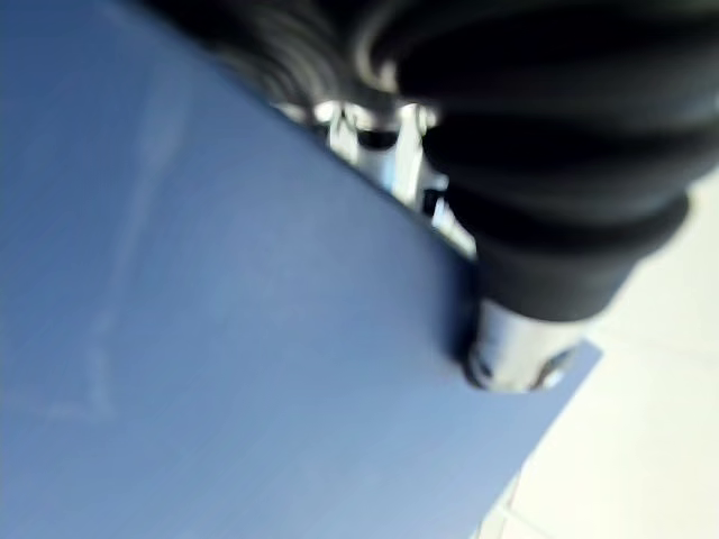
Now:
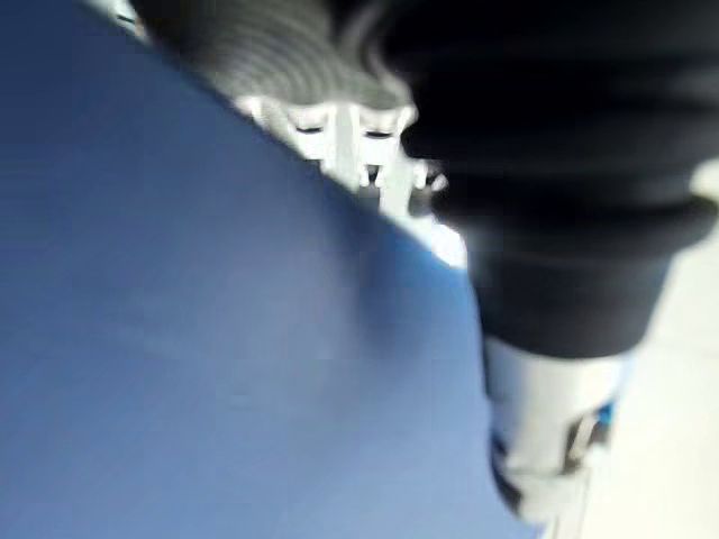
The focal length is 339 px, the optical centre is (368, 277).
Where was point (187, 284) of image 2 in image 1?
out of view
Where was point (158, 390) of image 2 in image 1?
out of view
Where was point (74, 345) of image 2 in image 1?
out of view
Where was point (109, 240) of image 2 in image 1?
out of view
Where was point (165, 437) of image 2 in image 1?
out of view
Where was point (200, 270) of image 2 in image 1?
out of view
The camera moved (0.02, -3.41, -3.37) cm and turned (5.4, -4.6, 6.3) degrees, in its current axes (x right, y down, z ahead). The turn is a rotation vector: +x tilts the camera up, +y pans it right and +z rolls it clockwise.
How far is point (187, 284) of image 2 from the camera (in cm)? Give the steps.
Match in image 1: out of view, so can't triangulate
Depth ≈ 6.2 cm
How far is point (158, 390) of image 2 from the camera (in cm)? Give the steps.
Match in image 1: out of view, so can't triangulate
Depth ≈ 6.0 cm
